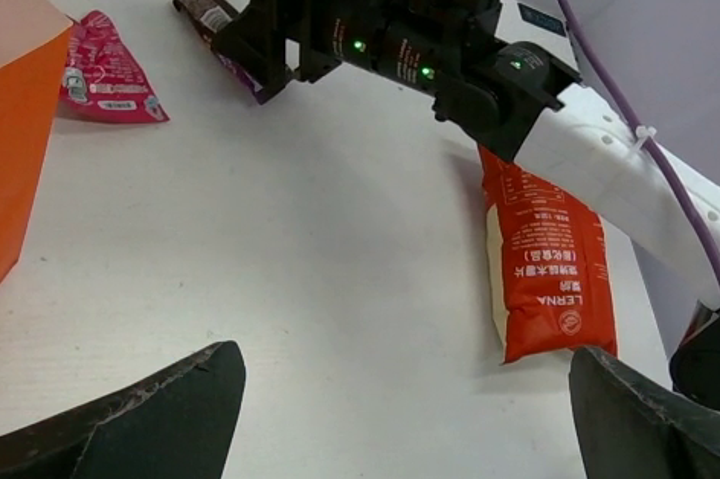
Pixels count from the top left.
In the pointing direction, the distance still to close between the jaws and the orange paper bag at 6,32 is 10 cm.
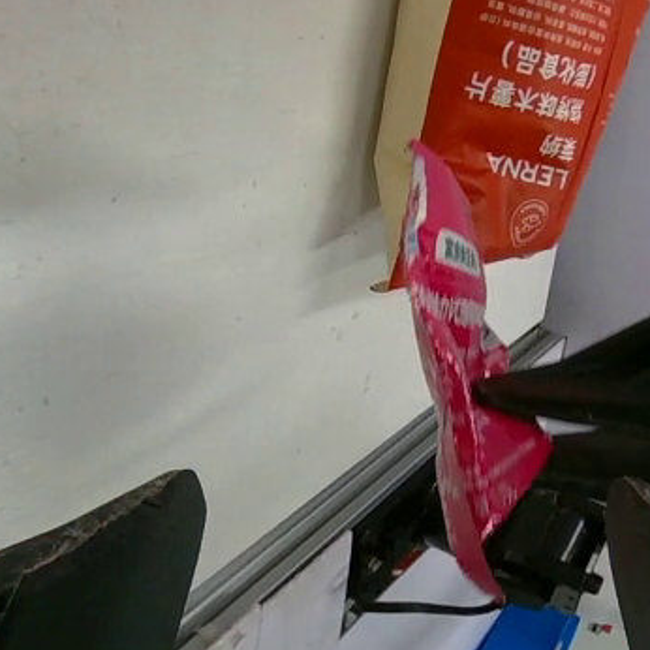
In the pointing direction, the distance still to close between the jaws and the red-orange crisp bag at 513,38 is 24 cm.
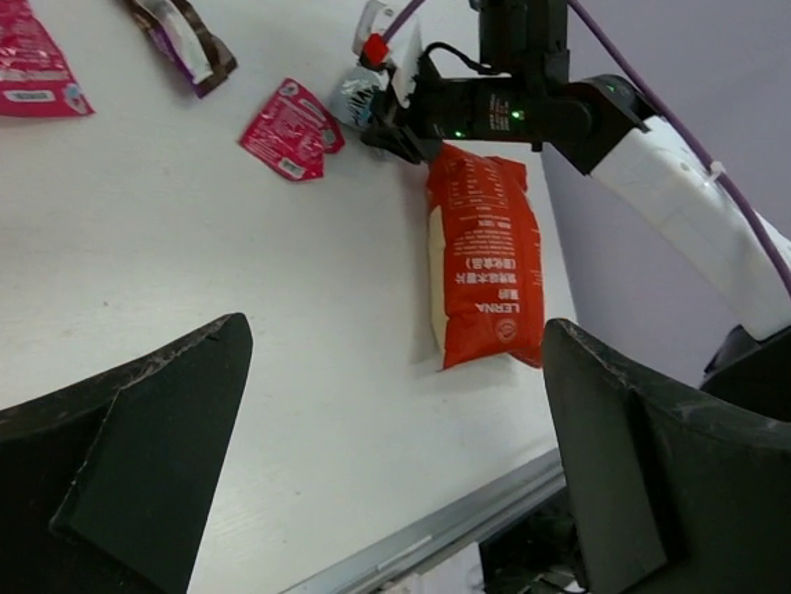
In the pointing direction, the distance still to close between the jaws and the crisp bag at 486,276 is 28 cm.
